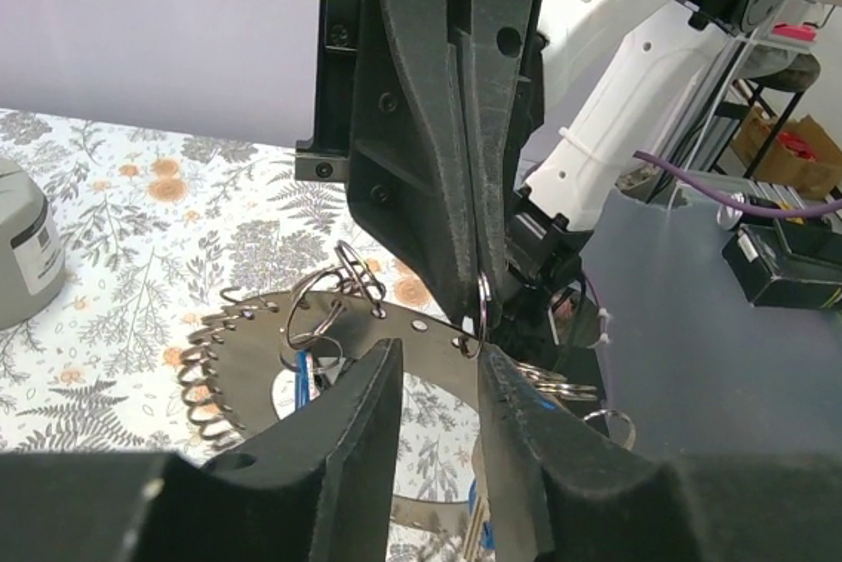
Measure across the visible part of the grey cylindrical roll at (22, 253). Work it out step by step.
Actual size: about 12.9 cm
Endpoints: (22, 169), (22, 319)
Size in the image = 319 - 169 = 150 px
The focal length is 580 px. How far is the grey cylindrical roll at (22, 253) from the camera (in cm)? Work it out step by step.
Depth = focal length * actual size / size in the image = 580 * 12.9 / 150 = 49.9 cm
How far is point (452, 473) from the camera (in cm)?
49.6
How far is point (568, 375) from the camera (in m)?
0.59
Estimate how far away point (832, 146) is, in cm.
246.2
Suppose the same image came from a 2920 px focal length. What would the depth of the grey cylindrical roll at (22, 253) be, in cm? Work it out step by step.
Depth = focal length * actual size / size in the image = 2920 * 12.9 / 150 = 251.1 cm
